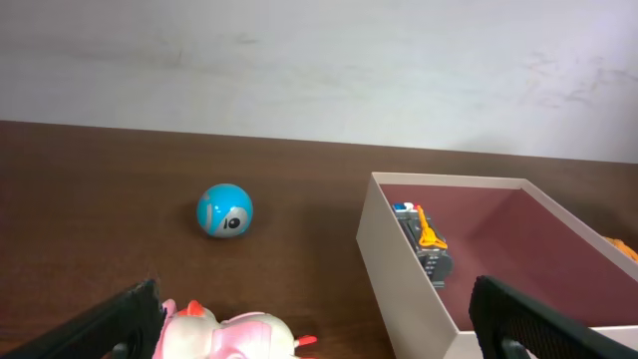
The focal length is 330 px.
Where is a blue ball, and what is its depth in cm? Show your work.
Pixel: (224, 205)
Edges: (196, 210), (252, 210)
Span in the image = 252 − 196 = 56 px
True span ≈ 5.8 cm
Depth = focal length × true span ÷ span in the image = 330 × 5.8 ÷ 56 = 34.2 cm
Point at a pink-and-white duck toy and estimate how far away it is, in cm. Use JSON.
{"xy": [251, 337], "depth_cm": 21.0}
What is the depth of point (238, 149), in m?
0.560
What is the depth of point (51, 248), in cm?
31.8
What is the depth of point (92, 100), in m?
0.542
